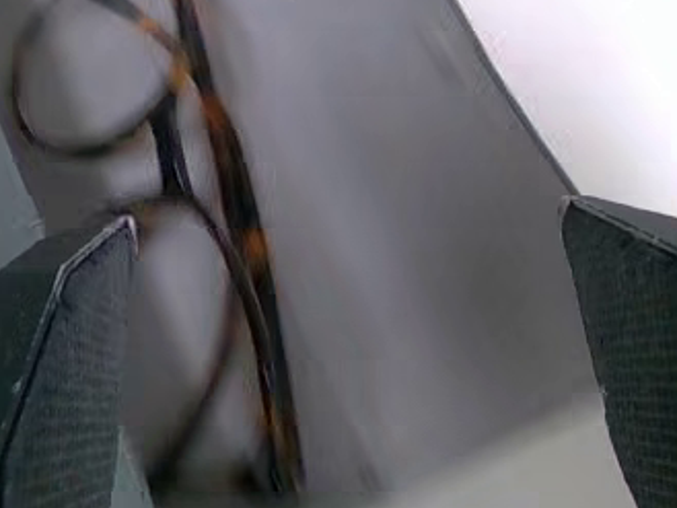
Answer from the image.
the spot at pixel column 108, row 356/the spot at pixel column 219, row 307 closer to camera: The spot at pixel column 108, row 356
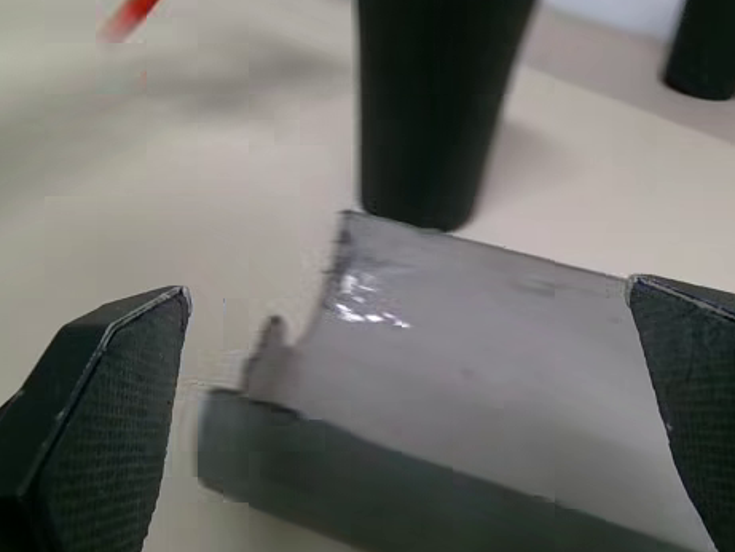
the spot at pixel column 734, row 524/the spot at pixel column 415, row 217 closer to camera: The spot at pixel column 734, row 524
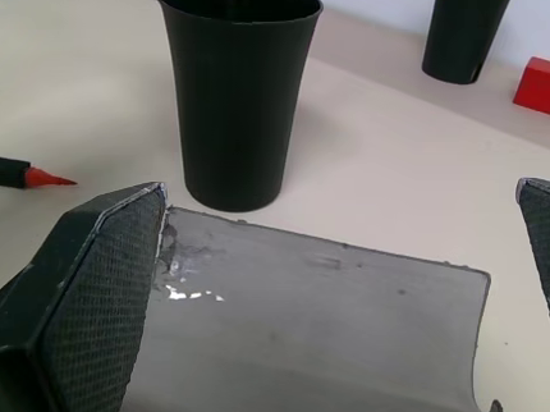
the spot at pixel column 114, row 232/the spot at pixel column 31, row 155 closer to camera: The spot at pixel column 114, row 232
